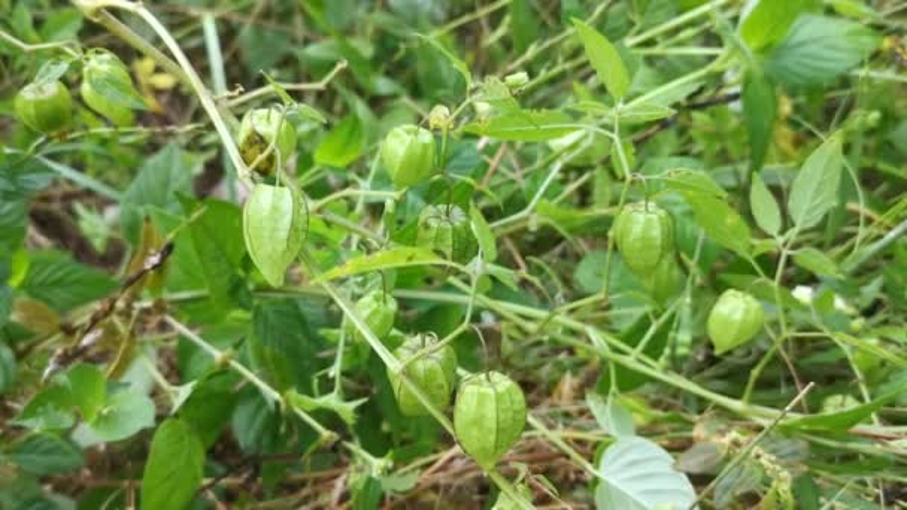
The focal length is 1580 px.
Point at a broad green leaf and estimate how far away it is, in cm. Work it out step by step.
Location: (385, 261)
Edges: (318, 278), (451, 263)
Span in the image = sqrt((451 - 318)^2 + (278 - 263)^2) = 134 px
Real span ≈ 3.5 cm
Depth = focal length * real span / span in the image = 1580 * 3.5 / 134 = 41.3 cm
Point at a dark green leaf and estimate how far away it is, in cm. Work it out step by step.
Location: (816, 184)
Edges: (798, 228), (837, 134)
Span in the image = sqrt((837 - 798)^2 + (228 - 134)^2) = 102 px
Real span ≈ 3.3 cm
Depth = focal length * real span / span in the image = 1580 * 3.3 / 102 = 51.1 cm
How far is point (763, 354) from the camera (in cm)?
62.5
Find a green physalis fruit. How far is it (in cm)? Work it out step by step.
Location: (273, 228)
Edges: (273, 187), (273, 285)
Span in the image = 285 - 187 = 98 px
Real span ≈ 2.6 cm
Depth = focal length * real span / span in the image = 1580 * 2.6 / 98 = 41.9 cm
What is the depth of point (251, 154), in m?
0.46
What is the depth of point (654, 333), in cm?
54.7
